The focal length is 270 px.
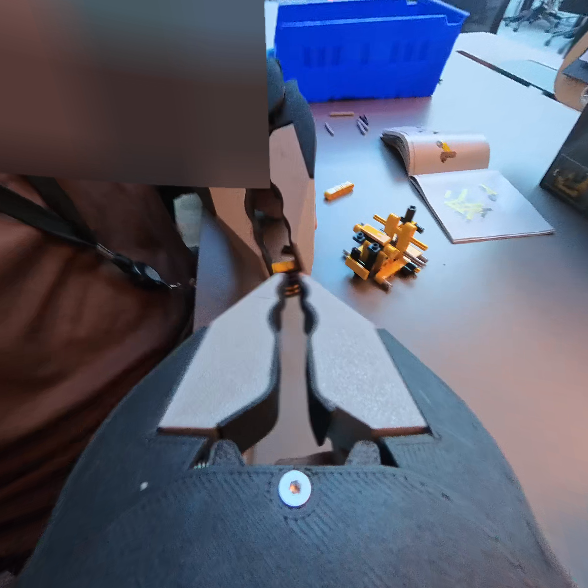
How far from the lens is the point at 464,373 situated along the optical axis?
18.3 centimetres

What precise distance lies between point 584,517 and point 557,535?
19 millimetres

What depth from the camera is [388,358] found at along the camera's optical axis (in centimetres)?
8.3

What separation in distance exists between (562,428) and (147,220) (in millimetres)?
383

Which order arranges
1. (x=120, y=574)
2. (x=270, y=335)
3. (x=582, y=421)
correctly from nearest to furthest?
(x=120, y=574) → (x=270, y=335) → (x=582, y=421)

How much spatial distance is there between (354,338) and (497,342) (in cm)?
16.7

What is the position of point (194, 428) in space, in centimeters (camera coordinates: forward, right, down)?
(6.3, -2.3, 3.2)

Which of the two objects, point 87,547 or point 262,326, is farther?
point 262,326

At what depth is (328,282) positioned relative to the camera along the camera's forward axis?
237 mm

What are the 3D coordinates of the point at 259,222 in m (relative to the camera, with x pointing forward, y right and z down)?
(0.293, -0.036, -0.077)

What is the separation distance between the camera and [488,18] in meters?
1.16

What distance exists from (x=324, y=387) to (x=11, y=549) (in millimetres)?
391

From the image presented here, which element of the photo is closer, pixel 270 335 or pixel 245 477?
pixel 245 477

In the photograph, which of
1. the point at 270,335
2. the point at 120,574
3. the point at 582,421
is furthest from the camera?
the point at 582,421

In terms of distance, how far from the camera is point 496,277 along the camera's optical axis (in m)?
0.23

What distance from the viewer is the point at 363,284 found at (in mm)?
234

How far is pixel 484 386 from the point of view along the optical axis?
0.18 metres

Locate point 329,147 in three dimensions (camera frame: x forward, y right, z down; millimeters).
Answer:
(392, 50, -209)

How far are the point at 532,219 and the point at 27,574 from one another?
38.5 centimetres

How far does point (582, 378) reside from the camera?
17.8 cm

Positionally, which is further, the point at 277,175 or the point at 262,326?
the point at 277,175

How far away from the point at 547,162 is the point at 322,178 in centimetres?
28.2

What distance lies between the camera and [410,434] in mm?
63
